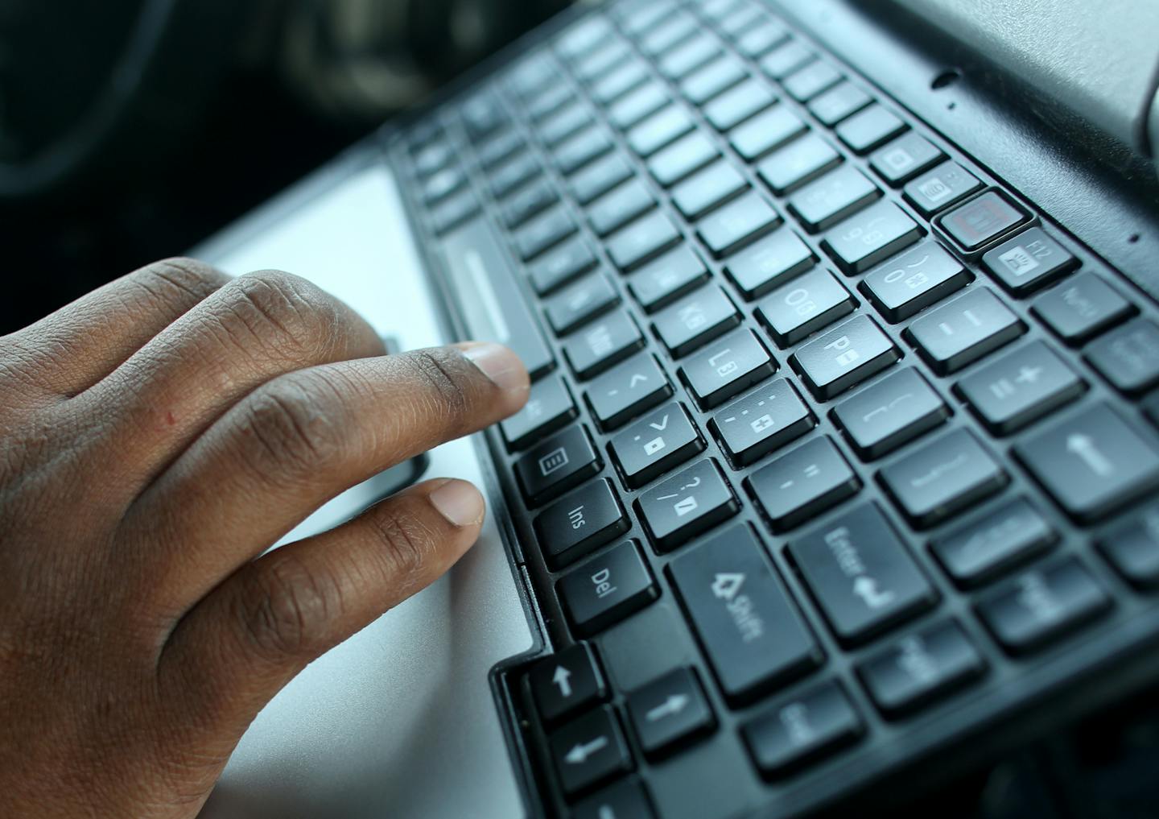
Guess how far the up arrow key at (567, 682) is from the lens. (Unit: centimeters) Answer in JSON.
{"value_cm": 19.4}
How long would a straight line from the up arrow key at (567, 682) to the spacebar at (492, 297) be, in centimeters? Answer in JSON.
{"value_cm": 10.0}
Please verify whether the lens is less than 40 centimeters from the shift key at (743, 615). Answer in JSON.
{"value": true}
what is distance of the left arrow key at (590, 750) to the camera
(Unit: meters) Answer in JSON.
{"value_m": 0.184}
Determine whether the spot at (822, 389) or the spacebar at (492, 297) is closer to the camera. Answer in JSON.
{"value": "spot at (822, 389)"}
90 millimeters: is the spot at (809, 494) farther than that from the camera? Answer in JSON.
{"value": true}
